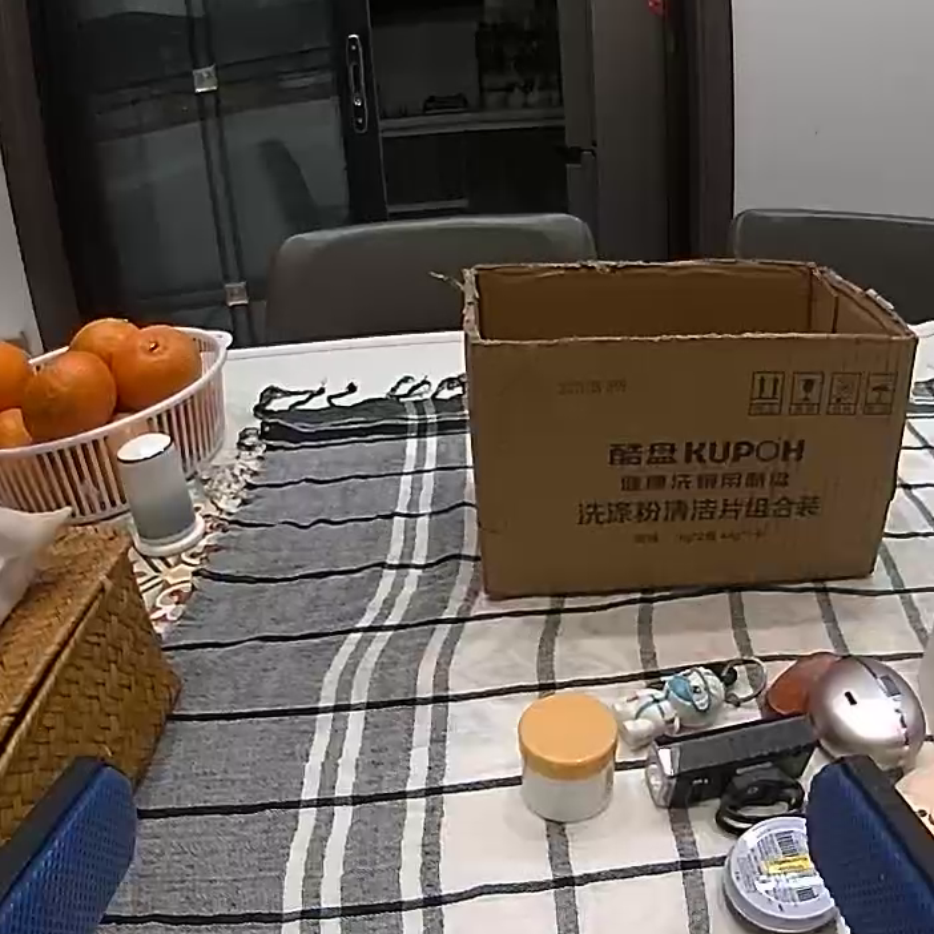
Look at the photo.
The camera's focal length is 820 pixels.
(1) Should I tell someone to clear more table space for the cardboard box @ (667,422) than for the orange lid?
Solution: yes
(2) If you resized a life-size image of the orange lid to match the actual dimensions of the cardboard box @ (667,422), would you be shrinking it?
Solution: no
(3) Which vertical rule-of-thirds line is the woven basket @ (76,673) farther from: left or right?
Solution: right
